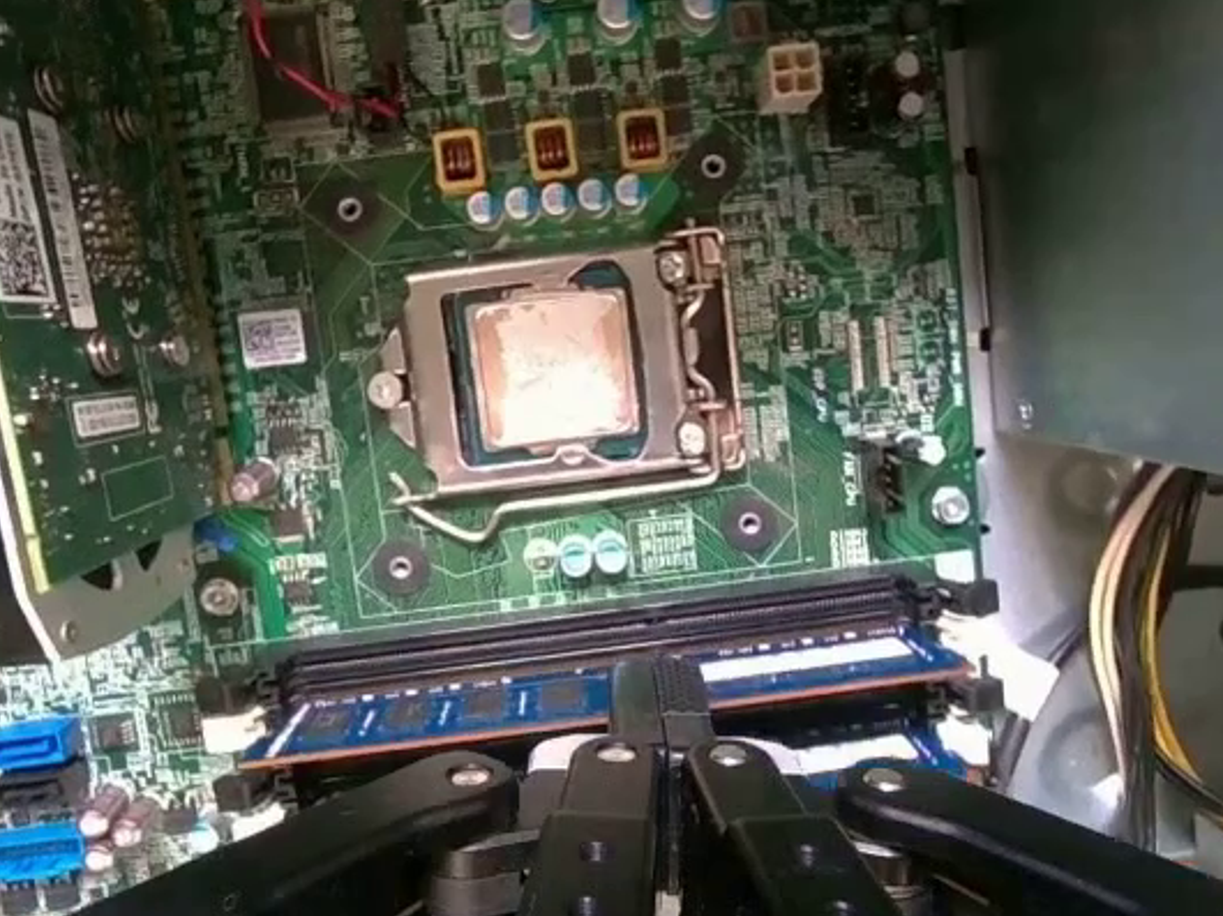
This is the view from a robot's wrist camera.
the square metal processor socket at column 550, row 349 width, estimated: 32 mm
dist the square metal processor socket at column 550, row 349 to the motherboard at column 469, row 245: 27 mm
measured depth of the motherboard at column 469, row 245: 186 mm
